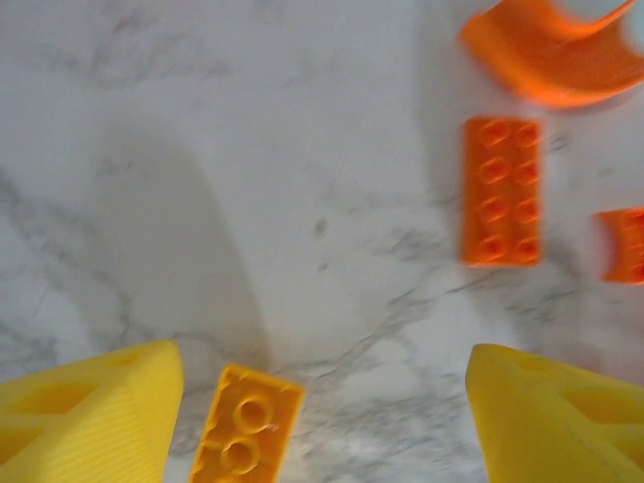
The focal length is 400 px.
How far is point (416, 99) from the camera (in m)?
0.175
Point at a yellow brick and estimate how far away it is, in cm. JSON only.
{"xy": [246, 438], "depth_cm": 14.6}
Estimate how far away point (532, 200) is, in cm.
16.4
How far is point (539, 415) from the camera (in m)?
0.065
